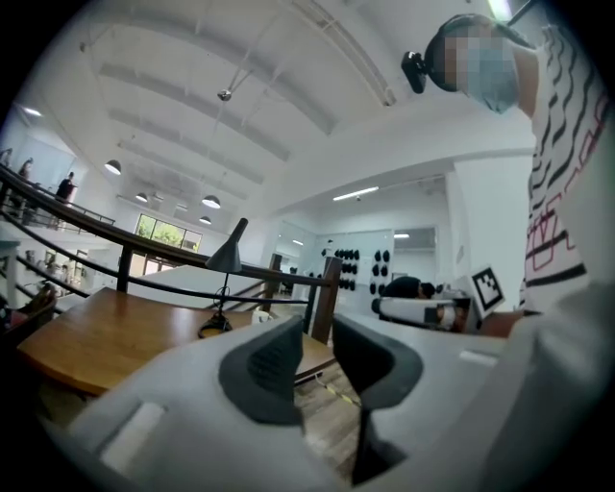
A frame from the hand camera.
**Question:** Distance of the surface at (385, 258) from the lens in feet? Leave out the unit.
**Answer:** 12

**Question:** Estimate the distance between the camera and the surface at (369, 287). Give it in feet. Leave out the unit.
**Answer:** 12

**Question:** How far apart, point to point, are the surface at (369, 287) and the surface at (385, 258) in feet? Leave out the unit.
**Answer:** 3

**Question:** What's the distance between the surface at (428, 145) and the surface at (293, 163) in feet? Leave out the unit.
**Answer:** 10

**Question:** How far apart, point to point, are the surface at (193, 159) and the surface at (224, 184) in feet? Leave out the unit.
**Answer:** 5

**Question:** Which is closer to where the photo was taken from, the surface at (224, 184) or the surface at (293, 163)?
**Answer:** surface at (293, 163)

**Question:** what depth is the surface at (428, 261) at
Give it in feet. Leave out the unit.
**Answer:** 11

